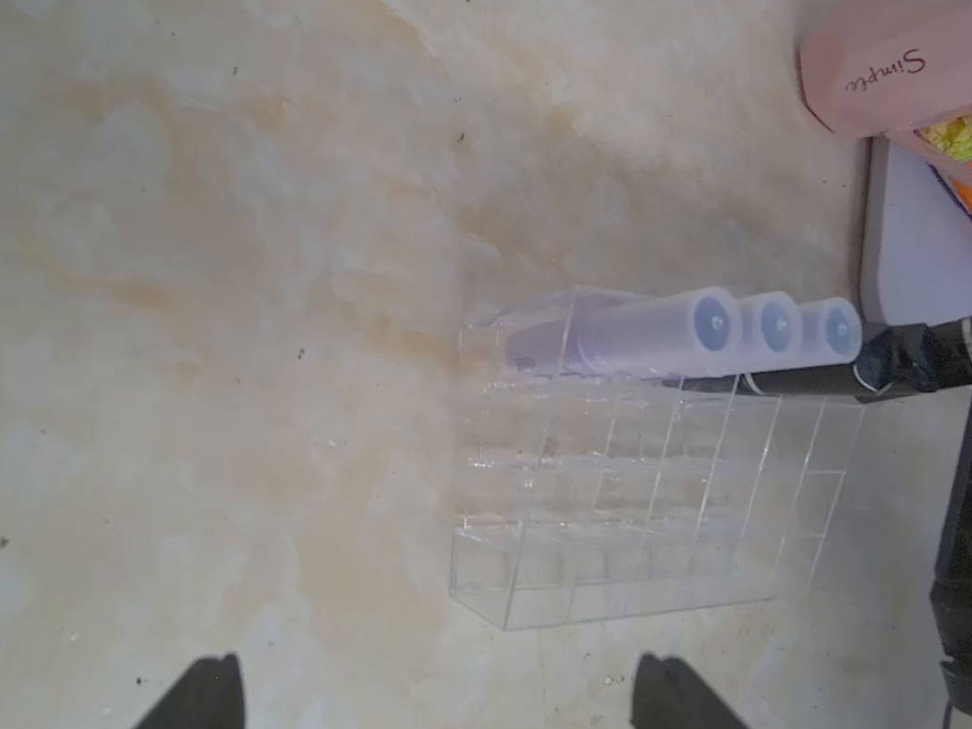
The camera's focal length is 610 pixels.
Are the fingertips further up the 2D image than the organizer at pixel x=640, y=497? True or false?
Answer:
False.
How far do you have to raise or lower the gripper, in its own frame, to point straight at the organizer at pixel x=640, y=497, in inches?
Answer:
3.5 inches down.
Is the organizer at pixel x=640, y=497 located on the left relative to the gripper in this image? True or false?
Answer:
False.
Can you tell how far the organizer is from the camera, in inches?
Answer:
10.2 inches.
